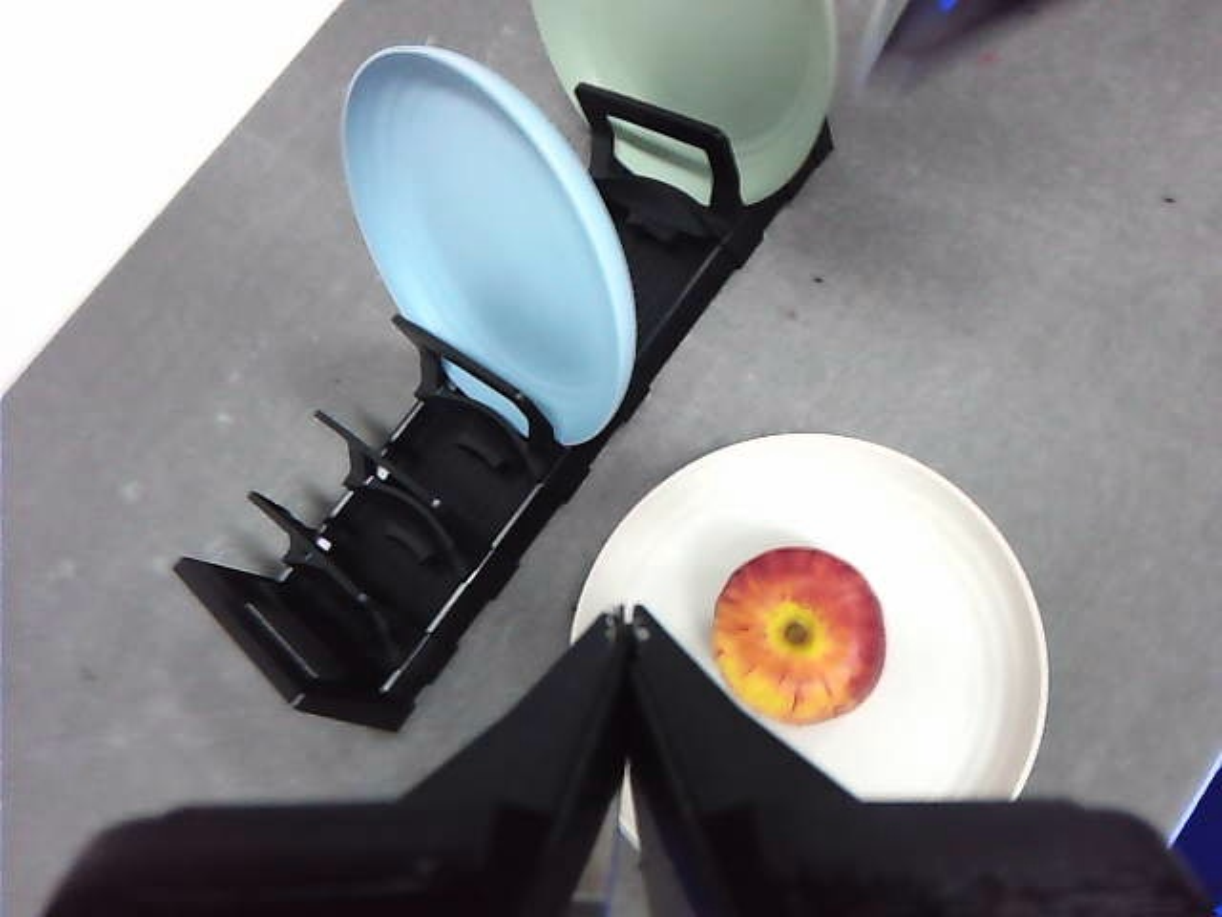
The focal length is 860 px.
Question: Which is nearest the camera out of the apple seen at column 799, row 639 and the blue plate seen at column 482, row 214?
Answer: The apple

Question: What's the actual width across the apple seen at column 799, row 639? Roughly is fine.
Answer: 6 centimetres

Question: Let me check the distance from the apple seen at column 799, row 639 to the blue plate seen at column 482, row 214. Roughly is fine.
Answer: 26 centimetres

